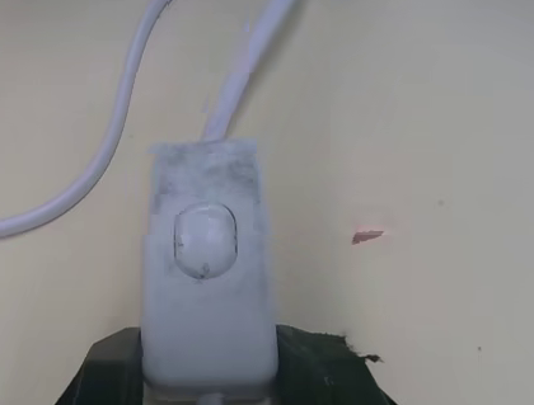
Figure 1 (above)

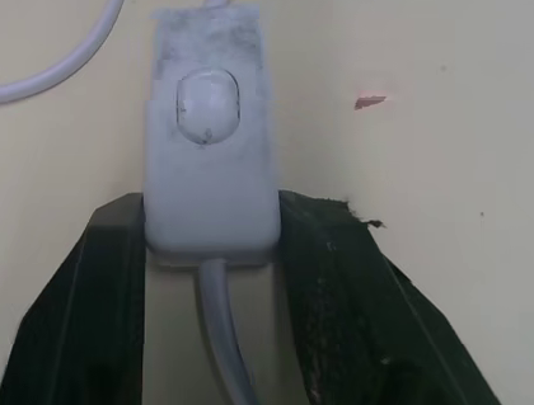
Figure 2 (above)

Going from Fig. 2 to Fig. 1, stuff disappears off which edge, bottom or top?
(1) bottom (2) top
1
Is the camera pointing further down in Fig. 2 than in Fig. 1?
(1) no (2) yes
2
